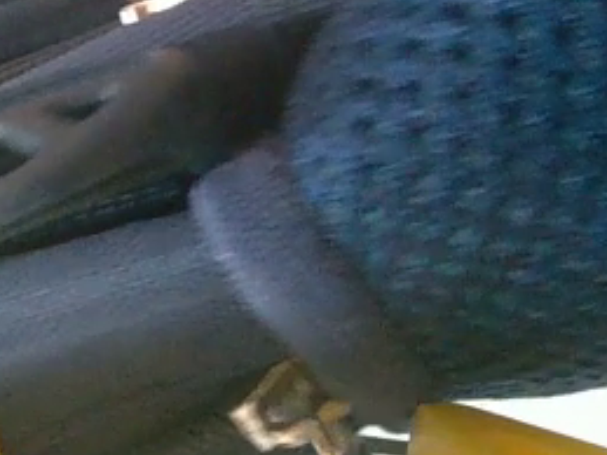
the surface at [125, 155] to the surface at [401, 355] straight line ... 3.1 centimetres
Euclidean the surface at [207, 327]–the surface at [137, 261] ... 0.9 centimetres
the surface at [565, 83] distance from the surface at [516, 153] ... 0.7 centimetres
